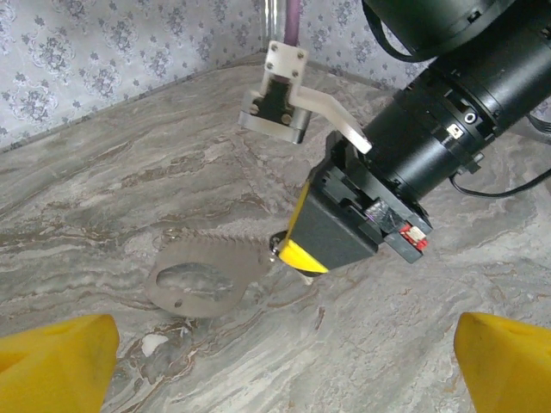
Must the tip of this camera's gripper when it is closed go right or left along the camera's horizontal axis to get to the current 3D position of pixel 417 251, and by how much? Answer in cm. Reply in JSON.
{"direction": "right", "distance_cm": 7.4}

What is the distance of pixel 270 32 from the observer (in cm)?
83.3

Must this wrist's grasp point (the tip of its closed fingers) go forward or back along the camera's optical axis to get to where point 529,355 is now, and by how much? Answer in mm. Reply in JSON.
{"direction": "back", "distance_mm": 26}

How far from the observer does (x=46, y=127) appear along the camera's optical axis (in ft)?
1.813

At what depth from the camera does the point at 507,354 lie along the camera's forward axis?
73 mm

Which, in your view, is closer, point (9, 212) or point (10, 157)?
point (9, 212)

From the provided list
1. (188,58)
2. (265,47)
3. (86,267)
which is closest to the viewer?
(86,267)

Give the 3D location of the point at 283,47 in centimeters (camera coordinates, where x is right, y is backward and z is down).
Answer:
(0.2, -16.8, -8.0)

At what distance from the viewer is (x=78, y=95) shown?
0.570 metres

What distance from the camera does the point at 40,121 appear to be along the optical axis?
543mm

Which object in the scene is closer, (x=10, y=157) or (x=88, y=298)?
(x=88, y=298)

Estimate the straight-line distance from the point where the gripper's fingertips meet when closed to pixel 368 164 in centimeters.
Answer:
11.8

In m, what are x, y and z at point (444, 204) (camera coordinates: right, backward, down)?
(0.205, -0.417, -0.003)

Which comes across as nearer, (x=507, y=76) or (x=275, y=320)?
(x=507, y=76)

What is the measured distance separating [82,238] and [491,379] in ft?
1.316

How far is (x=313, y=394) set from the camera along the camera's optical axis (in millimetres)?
261

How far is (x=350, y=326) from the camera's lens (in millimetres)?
302

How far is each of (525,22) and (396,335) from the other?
0.799 feet

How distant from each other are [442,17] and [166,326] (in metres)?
0.299

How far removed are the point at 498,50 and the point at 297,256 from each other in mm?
158

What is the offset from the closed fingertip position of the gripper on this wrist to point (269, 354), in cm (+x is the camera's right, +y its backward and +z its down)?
(-1.0, -19.0, 8.9)

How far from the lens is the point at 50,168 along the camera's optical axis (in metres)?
0.468

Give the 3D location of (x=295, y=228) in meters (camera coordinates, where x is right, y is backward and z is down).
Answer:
(0.010, -0.214, 0.014)

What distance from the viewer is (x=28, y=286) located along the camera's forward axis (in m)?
0.329

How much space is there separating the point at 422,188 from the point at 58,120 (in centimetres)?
60.1

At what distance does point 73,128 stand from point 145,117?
113mm

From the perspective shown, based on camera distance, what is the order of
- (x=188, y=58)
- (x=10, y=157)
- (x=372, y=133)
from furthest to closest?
(x=188, y=58) > (x=10, y=157) > (x=372, y=133)
